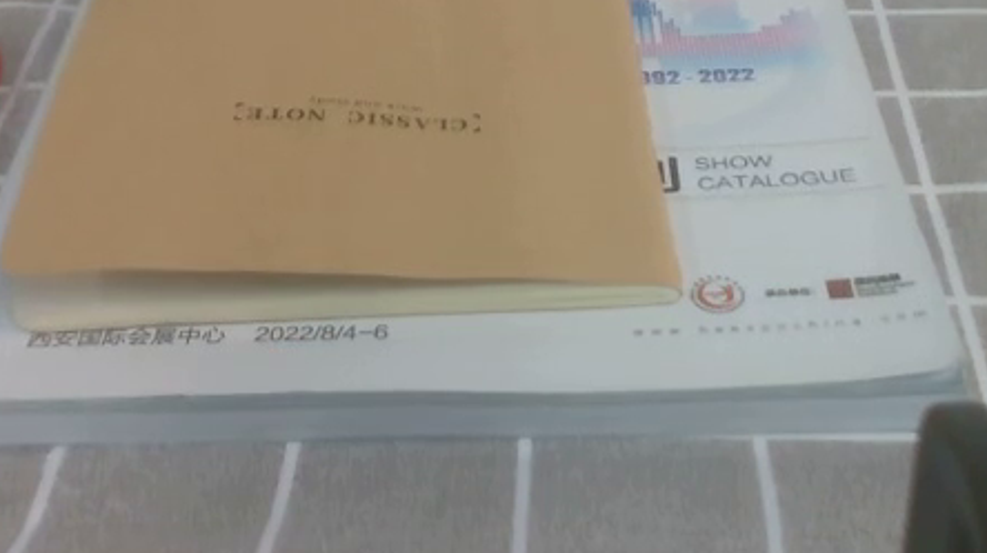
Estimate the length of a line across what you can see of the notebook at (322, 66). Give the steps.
True size ≈ 14.5 cm
Opposite edges: (61, 76), (638, 56)
Size in the image = sqrt((638 - 61)^2 + (76 - 56)^2) = 577 px
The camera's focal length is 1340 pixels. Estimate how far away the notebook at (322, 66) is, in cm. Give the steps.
Depth = focal length * true size / size in the image = 1340 * 14.5 / 577 = 33.7 cm
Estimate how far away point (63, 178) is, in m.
0.296
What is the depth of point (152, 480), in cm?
27.3
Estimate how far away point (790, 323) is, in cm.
28.7
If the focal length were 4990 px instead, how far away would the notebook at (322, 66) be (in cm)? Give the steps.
Depth = focal length * true size / size in the image = 4990 * 14.5 / 577 = 125.4 cm
